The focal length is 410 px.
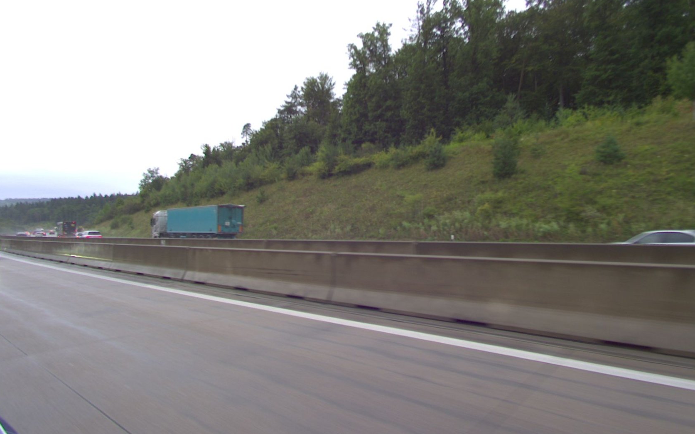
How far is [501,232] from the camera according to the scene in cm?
2941

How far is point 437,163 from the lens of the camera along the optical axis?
4182 cm

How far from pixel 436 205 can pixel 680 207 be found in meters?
16.4

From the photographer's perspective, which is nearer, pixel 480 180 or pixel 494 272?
pixel 494 272

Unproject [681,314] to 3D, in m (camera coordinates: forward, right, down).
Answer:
(5.02, 3.92, 1.12)

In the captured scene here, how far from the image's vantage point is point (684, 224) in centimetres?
2330

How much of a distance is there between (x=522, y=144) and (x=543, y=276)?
3695 cm

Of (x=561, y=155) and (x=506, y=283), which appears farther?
(x=561, y=155)

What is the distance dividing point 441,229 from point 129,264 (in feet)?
76.9

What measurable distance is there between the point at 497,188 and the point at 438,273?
95.7ft

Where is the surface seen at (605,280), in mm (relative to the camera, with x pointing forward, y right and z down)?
(5480, 3333, 807)

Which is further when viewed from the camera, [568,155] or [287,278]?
[568,155]

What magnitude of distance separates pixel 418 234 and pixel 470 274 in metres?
27.0

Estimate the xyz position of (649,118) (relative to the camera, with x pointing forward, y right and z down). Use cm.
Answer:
(3527, 2482, -790)

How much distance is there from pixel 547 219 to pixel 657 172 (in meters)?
7.32

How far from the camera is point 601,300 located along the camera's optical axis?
5495mm

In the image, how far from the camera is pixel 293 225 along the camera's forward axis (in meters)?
46.2

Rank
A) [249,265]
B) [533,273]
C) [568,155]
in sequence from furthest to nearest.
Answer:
[568,155]
[249,265]
[533,273]

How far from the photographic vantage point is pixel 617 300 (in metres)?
5.38

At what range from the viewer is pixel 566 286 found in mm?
5758

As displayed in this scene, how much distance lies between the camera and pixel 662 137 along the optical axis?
3130cm

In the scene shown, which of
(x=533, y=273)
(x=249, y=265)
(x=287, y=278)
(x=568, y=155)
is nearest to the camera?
(x=533, y=273)

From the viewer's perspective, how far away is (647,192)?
1057 inches
